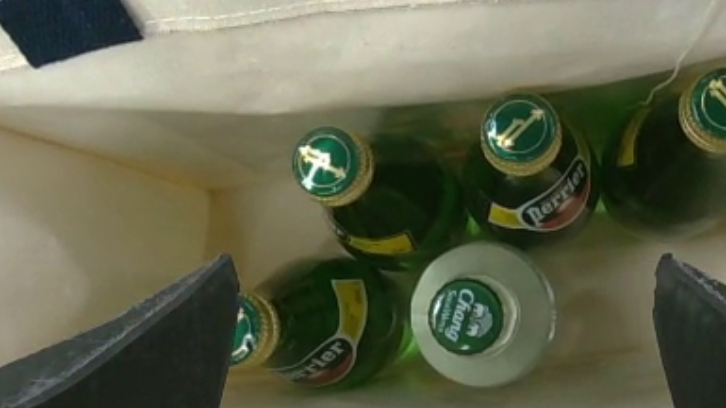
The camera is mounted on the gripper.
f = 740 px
**Question:** Is the canvas bag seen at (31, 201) less than 4.5 in from the gripper's fingertips? Answer yes or no.
**Answer:** no

**Question:** What's the lateral misalignment of the dark bottle cap seen at (723, 106) relative to the jaws (inches)? Reply in plain English.
**Answer:** The horizontal offset in the image from the tool tip to the dark bottle cap seen at (723, 106) is 3.6 in right.

